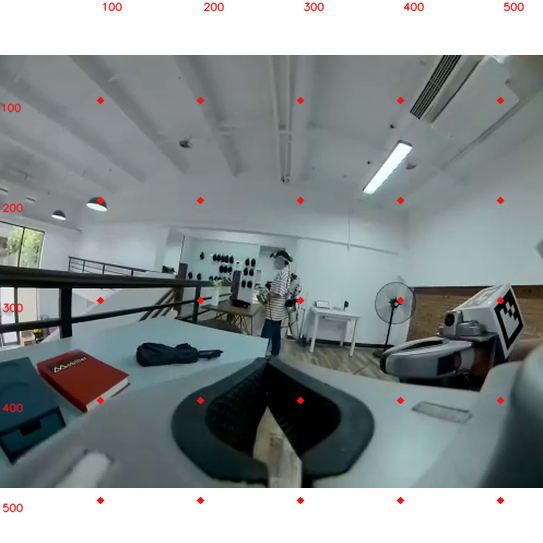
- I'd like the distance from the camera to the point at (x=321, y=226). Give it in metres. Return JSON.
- {"answer_m": 3.39}
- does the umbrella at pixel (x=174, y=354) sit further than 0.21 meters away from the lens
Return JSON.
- {"answer": true}
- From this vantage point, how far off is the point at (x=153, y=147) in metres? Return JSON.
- {"answer_m": 2.64}
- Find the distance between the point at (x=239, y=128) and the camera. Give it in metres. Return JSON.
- {"answer_m": 2.39}
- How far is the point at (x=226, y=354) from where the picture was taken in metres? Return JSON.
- {"answer_m": 0.70}
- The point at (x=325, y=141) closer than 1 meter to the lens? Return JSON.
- {"answer": false}
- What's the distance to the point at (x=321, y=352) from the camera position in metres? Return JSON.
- {"answer_m": 2.75}
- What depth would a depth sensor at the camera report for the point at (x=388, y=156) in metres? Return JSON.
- {"answer_m": 1.64}
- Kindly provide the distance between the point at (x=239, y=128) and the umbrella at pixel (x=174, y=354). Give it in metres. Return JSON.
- {"answer_m": 3.44}
